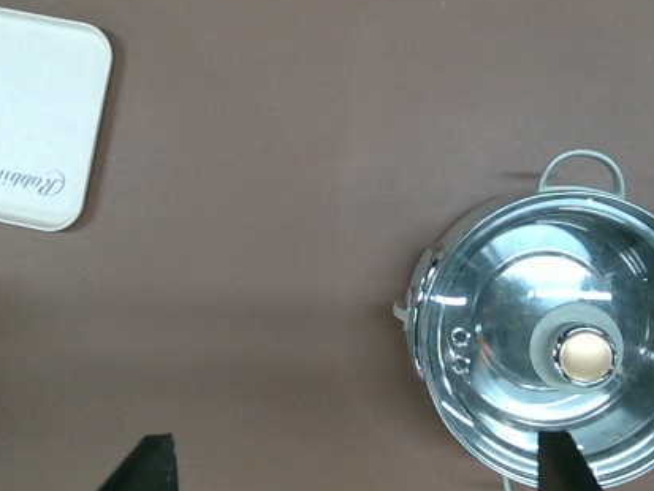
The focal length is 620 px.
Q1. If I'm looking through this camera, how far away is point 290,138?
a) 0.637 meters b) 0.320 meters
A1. a

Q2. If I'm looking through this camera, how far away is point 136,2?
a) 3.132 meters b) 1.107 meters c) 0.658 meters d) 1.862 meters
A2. c

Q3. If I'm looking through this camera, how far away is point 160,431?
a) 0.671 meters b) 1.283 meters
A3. a

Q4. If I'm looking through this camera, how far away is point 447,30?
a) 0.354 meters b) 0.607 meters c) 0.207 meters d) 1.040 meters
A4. b

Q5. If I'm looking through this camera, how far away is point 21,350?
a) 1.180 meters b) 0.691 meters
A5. b

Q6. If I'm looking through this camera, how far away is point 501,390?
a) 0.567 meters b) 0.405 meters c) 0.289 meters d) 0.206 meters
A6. a

